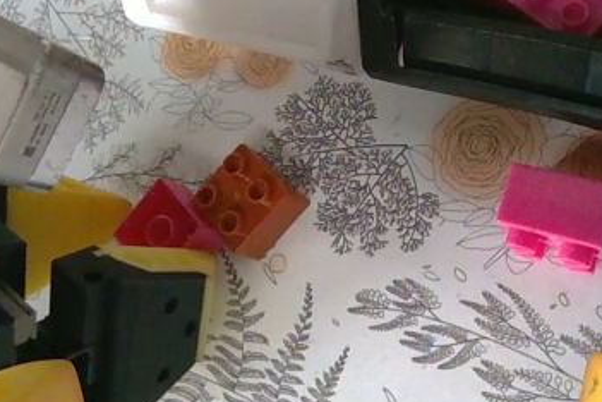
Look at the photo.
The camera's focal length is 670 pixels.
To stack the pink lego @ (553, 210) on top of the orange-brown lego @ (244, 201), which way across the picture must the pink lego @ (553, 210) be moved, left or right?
Left.

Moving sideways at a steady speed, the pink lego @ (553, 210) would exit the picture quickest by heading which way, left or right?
Right.

